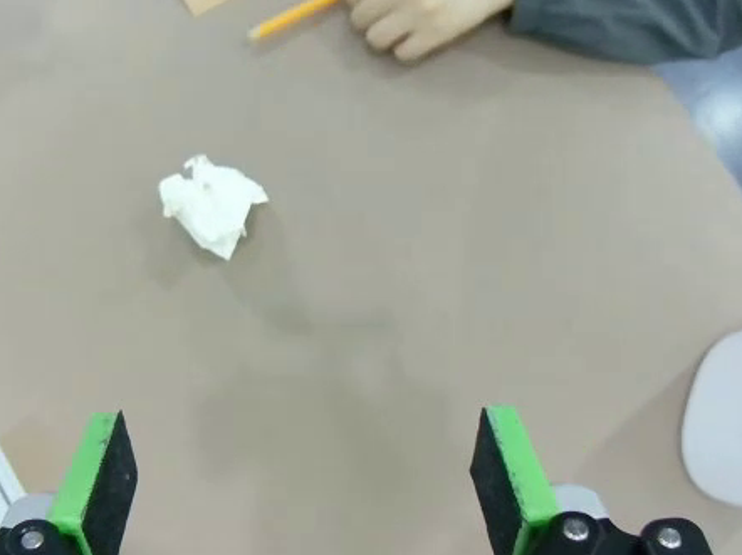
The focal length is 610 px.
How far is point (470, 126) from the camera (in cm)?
43.3
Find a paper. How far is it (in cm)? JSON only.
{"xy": [210, 200], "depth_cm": 38.8}
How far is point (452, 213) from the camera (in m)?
0.419
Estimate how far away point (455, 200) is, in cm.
42.1
